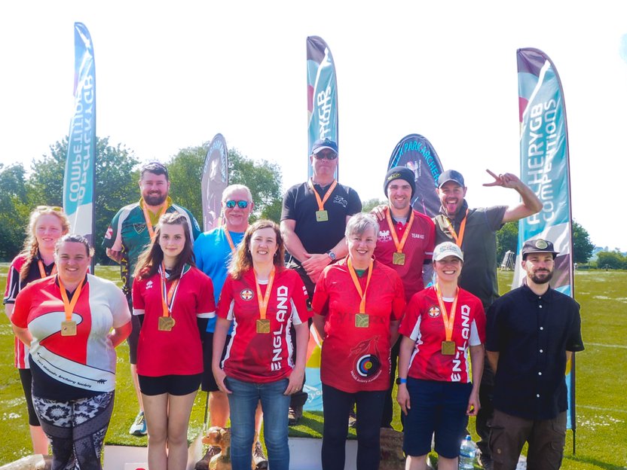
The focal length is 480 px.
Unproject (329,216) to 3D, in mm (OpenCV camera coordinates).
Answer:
(152, -172, 4585)

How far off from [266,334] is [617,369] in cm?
870

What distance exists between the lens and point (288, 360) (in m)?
3.49

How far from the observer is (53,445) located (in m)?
3.32

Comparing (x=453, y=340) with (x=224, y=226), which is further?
(x=224, y=226)

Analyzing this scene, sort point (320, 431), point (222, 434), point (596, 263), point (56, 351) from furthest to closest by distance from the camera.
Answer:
point (596, 263)
point (320, 431)
point (222, 434)
point (56, 351)

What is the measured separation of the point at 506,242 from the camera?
2679 inches

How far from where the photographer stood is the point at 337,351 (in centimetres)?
350

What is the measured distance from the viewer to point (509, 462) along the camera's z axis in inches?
136

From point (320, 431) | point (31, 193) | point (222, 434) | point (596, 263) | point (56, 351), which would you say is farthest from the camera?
point (596, 263)

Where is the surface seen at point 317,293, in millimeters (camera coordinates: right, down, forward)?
(30, 454, 3685)

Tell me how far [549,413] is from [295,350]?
73.4 inches

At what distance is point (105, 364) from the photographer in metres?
3.34

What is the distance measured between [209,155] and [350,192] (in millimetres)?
8110

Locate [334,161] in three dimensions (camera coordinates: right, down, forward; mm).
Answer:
(198, -679, 4495)

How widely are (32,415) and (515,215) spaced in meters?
4.57

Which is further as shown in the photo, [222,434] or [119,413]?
[119,413]

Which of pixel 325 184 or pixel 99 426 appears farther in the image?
pixel 325 184

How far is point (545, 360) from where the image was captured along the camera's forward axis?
3.39 m

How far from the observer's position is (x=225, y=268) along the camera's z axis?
13.8ft

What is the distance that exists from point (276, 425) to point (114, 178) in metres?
50.9

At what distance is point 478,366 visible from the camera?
358 centimetres

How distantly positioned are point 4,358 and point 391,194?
860 centimetres
